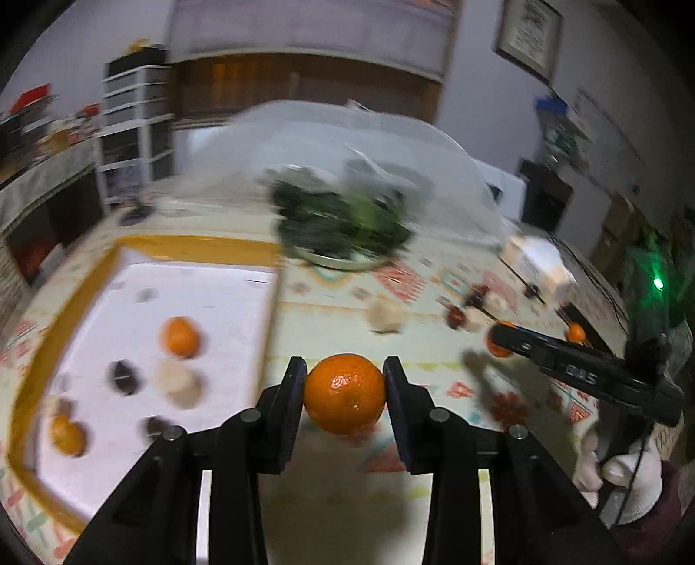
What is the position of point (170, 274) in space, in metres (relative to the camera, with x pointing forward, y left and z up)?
(0.281, 0.219, 0.025)

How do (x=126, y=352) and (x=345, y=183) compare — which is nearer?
(x=126, y=352)

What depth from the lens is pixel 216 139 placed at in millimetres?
400

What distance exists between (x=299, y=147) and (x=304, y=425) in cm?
52.2

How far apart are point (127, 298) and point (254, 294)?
16.4cm

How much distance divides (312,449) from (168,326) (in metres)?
0.157

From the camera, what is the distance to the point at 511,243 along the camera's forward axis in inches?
17.18

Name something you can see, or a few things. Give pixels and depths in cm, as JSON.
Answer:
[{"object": "yellow-rimmed tray", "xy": [143, 244], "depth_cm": 27.0}]

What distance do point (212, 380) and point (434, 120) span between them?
5.132 ft

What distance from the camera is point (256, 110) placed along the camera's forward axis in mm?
412

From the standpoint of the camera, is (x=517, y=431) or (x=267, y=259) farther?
(x=267, y=259)

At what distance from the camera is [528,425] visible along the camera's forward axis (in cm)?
20.7

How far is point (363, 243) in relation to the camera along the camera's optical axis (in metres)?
0.361

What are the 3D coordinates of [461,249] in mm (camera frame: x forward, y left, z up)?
(473, -224, 87)

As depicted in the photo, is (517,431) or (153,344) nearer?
(517,431)

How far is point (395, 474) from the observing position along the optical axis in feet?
0.551

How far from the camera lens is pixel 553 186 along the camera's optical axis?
116.0cm

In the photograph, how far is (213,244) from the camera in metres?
0.288
